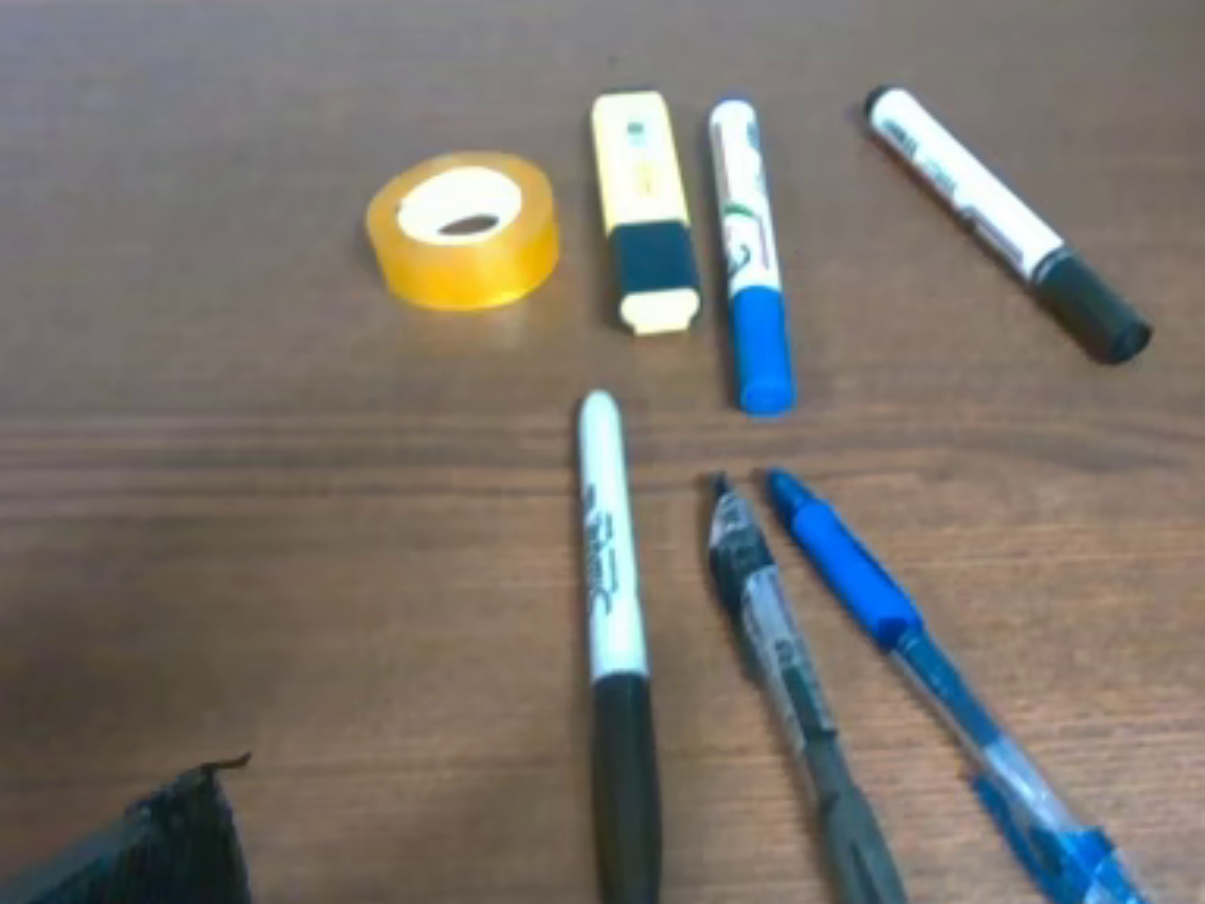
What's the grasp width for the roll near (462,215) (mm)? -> Approximately 53 mm
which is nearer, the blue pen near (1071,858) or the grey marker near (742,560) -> The blue pen
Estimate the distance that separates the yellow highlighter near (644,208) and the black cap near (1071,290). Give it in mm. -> Approximately 129 mm
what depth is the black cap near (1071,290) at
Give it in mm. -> Approximately 298 mm
